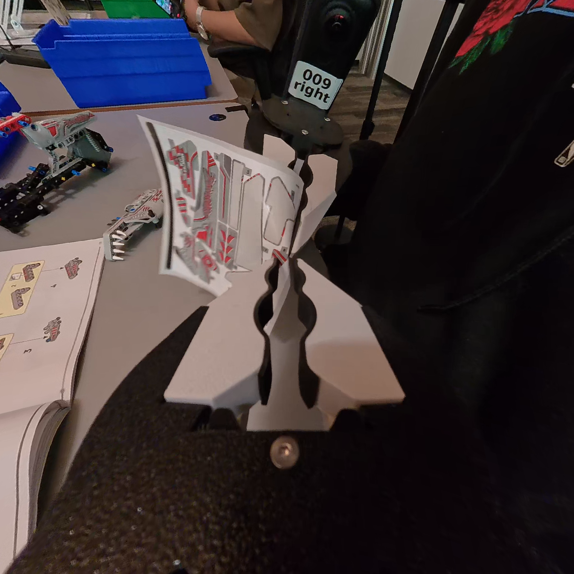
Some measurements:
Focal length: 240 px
depth to the spot at <27, 306> ... 239 mm.
farther one between the spot at <376, 249> and the spot at <558, 534> ... The spot at <376, 249>.
the spot at <497, 487> → the spot at <494, 400> length ... 50 mm.
the spot at <494, 400> distance from viewpoint ... 135 mm.
the spot at <497, 487> distance from lens ... 137 mm.
the spot at <269, 101> z distance from camera ... 203 mm.
camera range to the spot at <232, 77> ... 934 mm.
